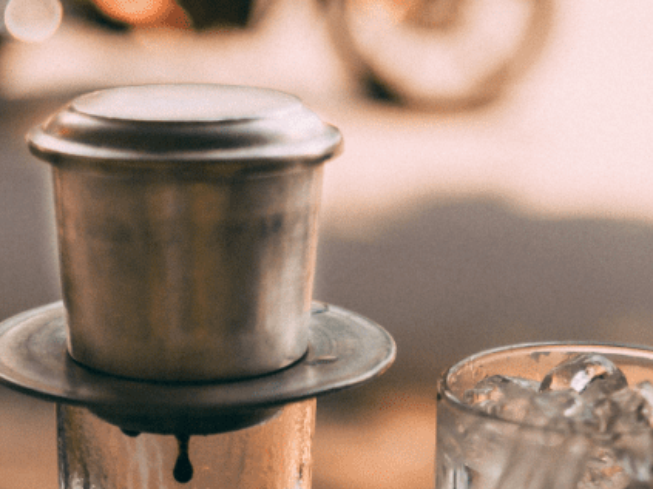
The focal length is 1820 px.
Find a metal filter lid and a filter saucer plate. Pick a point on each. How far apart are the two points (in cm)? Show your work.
Metal filter lid: at (186, 127), depth ≈ 37.4 cm
Filter saucer plate: at (181, 404), depth ≈ 37.9 cm
Difference in the image plane ≈ 5.7 cm
Depth difference = 37.9 - 37.4 = 0.5 cm
Total distance = sqrt(difference in the image plane^2 + depth difference^2) = sqrt(5.7^2 + 0.5^2) = 5.7 cm
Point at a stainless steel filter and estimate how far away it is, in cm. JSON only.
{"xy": [187, 227], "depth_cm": 37.8}
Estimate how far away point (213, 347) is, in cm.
38.9
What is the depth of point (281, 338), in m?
0.40
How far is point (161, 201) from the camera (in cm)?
37.6
